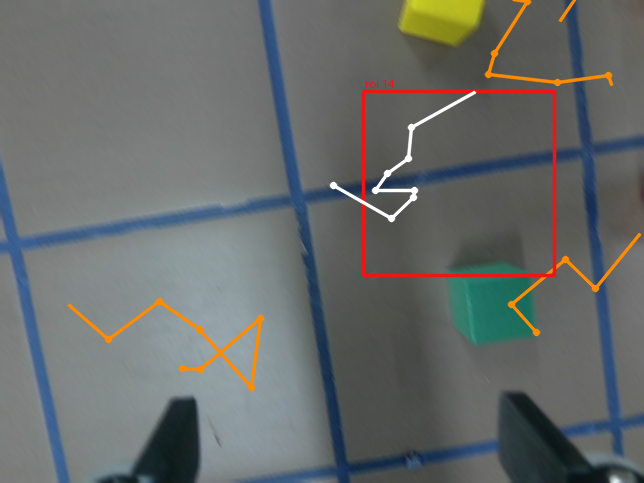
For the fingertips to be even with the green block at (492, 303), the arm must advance 201 mm.
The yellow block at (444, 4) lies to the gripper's right.
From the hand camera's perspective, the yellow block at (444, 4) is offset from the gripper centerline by 193 mm up.
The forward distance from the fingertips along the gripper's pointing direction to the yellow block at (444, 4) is 209 mm.
